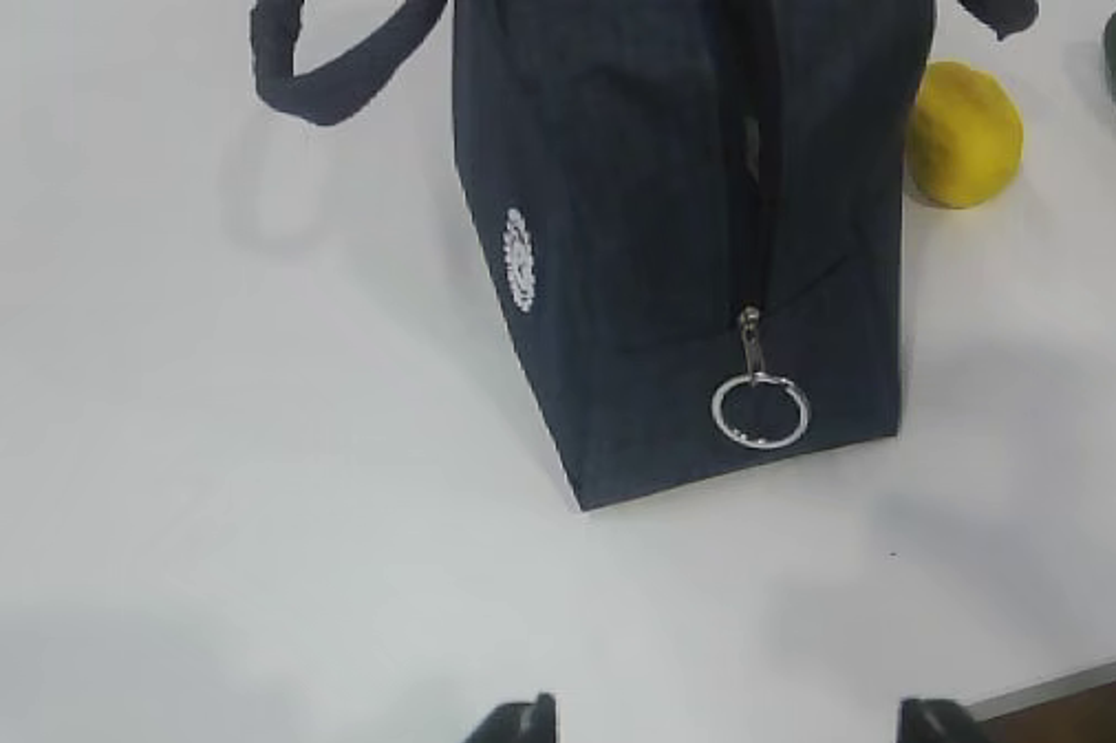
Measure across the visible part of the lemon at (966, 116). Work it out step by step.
Actual span: about 5.4 cm
Endpoints: (959, 208), (970, 67)
Span in pixels = sqrt((970 - 959)^2 + (208 - 67)^2) = 141 px
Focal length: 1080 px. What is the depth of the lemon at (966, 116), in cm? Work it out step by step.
Depth = focal length * actual span / span in pixels = 1080 * 5.4 / 141 = 41.4 cm
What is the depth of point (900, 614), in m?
0.329
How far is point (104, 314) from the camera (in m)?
0.403
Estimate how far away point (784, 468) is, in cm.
36.2
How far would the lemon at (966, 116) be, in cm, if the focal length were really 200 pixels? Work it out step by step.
Depth = focal length * actual span / span in pixels = 200 * 5.4 / 141 = 7.7 cm
